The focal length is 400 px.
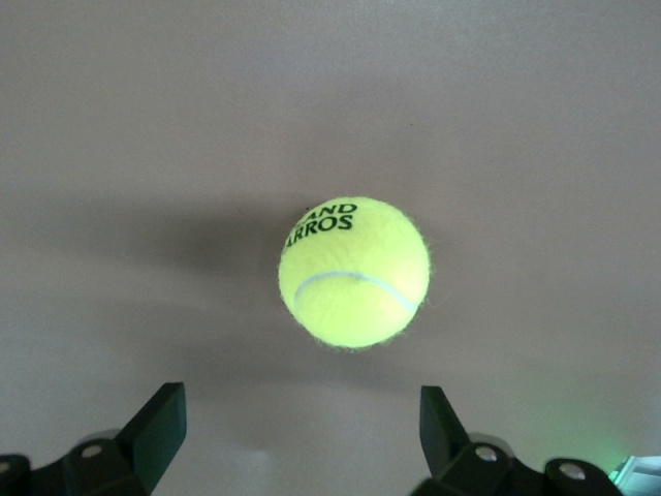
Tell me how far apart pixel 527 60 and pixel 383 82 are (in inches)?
2.66

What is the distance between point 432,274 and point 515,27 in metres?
0.125

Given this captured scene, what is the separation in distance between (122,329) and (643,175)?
0.969 ft

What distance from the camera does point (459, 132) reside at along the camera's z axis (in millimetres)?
196

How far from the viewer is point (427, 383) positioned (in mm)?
246

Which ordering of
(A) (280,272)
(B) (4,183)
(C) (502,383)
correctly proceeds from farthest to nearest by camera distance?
(C) (502,383) > (B) (4,183) > (A) (280,272)

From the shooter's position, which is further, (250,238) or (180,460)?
(180,460)

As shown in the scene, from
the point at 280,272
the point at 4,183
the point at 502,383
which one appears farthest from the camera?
the point at 502,383

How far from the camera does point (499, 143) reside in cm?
19.7

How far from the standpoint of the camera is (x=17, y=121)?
7.53 inches

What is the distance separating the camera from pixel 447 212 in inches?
8.22

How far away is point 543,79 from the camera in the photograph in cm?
18.8

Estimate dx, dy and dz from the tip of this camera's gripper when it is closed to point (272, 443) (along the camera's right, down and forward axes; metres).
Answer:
(-0.029, 0.067, 0.096)

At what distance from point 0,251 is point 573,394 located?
34.5 centimetres

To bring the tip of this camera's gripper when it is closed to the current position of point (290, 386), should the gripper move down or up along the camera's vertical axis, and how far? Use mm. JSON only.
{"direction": "down", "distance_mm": 25}

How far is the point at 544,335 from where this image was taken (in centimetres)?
23.5

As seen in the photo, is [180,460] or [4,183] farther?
[180,460]

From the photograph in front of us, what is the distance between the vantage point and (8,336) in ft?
0.758

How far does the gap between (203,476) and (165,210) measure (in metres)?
0.186

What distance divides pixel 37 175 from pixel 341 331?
0.566 feet

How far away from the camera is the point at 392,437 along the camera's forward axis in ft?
0.853

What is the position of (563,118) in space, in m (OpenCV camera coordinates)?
(0.113, -0.064, 0.194)

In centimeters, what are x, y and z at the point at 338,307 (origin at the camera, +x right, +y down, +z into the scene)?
(0.2, 2.3, 15.7)

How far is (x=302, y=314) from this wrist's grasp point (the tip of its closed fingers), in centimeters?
3.3

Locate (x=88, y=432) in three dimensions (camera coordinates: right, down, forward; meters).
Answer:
(-0.158, 0.118, 0.255)

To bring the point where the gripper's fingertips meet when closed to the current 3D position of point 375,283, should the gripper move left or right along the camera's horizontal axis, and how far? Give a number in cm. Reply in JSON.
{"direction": "right", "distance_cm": 2.7}

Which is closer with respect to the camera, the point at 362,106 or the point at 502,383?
the point at 362,106
